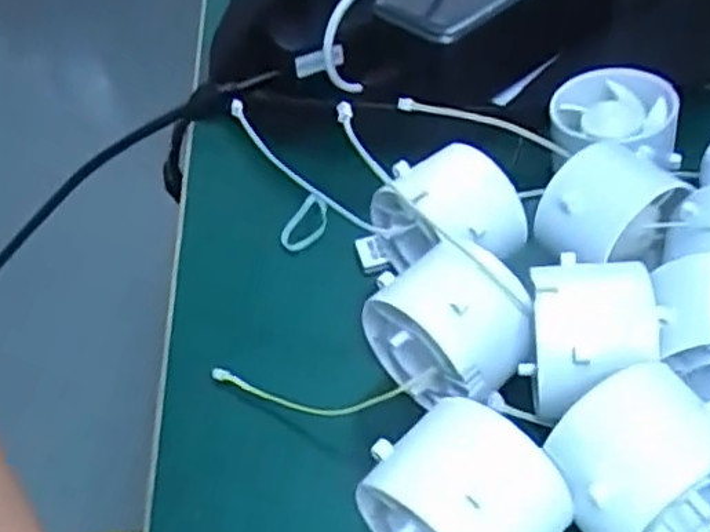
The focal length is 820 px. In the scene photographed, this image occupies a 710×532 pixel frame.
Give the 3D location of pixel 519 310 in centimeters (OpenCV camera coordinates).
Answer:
(5.1, 1.4, 25.5)

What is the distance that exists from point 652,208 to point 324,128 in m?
0.152

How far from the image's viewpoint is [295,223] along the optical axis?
13.91 inches

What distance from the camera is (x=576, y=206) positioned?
28.7 cm

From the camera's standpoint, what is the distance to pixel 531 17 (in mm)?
383

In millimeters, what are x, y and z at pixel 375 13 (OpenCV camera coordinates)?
(10, -116, 377)

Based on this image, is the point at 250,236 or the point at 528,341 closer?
the point at 528,341

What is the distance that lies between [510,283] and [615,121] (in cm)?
11.6

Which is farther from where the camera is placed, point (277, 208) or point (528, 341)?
point (277, 208)

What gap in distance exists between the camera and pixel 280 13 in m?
0.403

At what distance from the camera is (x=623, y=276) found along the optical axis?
25.5 centimetres

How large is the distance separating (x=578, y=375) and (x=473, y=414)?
0.131 ft

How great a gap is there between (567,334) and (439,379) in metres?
0.044

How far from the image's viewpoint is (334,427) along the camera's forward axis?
0.915ft

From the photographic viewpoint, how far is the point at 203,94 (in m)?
0.418

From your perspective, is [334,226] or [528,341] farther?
[334,226]

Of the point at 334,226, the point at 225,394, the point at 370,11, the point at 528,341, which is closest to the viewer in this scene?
the point at 528,341

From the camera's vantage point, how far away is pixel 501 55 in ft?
1.306

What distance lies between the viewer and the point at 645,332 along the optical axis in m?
0.244

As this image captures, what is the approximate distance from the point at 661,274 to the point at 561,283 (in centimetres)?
3.6

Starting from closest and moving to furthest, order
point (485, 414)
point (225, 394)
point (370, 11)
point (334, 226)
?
point (485, 414) → point (225, 394) → point (334, 226) → point (370, 11)

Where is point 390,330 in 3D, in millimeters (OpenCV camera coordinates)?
(12, 21, 270)

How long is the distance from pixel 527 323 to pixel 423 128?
13.1 centimetres
